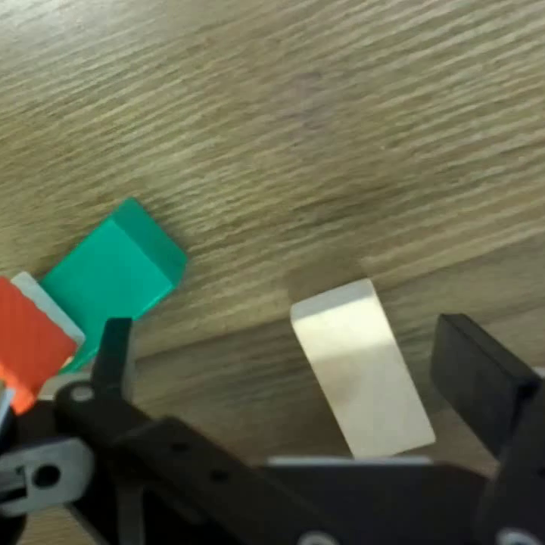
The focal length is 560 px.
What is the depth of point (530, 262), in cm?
18.1
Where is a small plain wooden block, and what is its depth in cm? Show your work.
Pixel: (362, 372)
Edge pixels: (322, 391), (403, 357)
Size in pixels = sqrt((403 - 322)**2 + (391 - 357)**2) = 88 px
True size ~ 2.9 cm
Depth = focal length * true size / size in pixels = 560 * 2.9 / 88 = 18.5 cm
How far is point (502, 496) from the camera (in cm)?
7.6
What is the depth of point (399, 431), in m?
0.192
